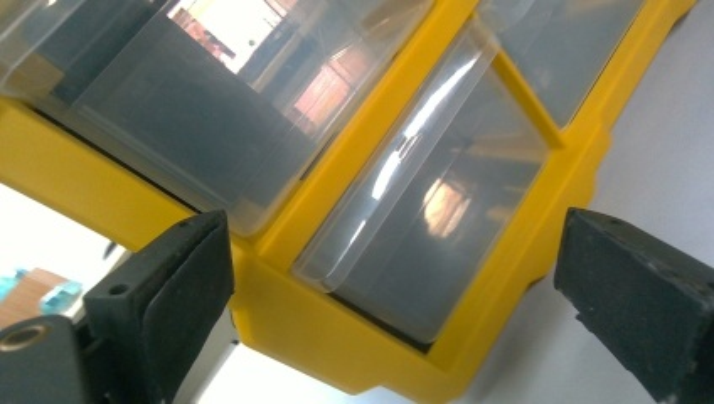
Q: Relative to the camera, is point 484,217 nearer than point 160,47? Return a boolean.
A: False
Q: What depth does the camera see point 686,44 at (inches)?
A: Around 7.4 inches.
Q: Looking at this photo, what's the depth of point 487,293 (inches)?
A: Around 6.3 inches.
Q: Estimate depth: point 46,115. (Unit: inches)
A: Around 3.6 inches.
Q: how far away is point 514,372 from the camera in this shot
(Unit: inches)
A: Around 6.0 inches.
